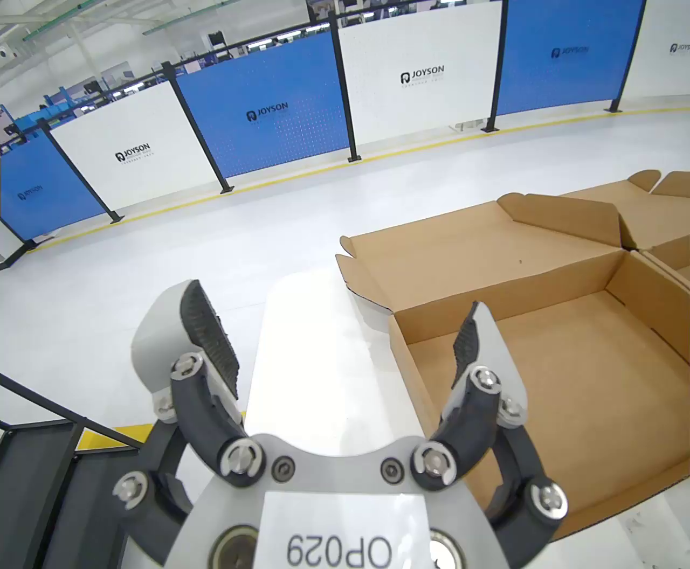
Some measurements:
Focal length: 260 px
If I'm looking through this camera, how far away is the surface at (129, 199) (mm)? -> 2712 millimetres
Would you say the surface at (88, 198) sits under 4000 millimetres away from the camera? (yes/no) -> yes
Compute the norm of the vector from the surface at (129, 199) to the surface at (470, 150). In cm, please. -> 353.3 centimetres
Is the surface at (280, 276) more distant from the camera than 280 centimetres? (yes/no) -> no
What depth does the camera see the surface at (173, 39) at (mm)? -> 2873 millimetres
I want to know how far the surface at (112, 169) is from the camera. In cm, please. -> 249.7 centimetres
